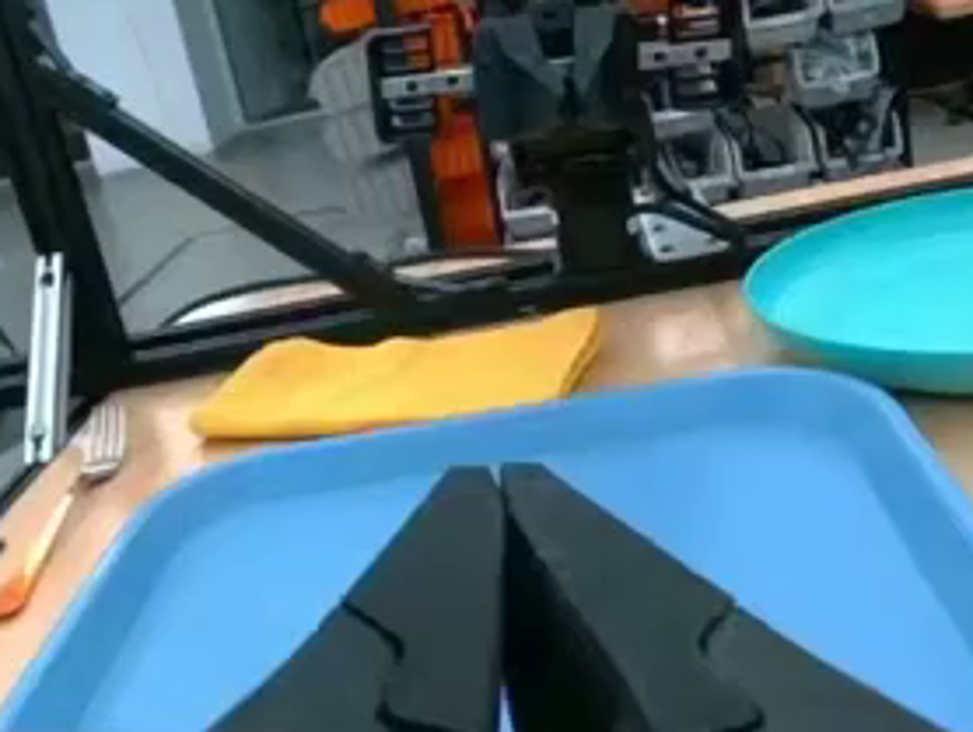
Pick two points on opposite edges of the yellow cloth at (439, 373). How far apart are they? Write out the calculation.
Physical size ≈ 23.4 cm
Endpoints: (212, 398), (588, 357)
Apparent size = √((588 - 212)² + (398 - 357)²) = 378 px
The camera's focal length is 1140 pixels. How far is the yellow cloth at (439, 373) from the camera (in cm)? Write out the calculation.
Depth = focal length · physical size / apparent size = 1140 · 23.4 / 378 = 70.6 cm
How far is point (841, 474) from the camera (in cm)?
47.2
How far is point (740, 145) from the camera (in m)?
2.30
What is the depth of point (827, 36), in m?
2.11
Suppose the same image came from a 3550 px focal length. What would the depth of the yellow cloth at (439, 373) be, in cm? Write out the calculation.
Depth = focal length · physical size / apparent size = 3550 · 23.4 / 378 = 219.8 cm
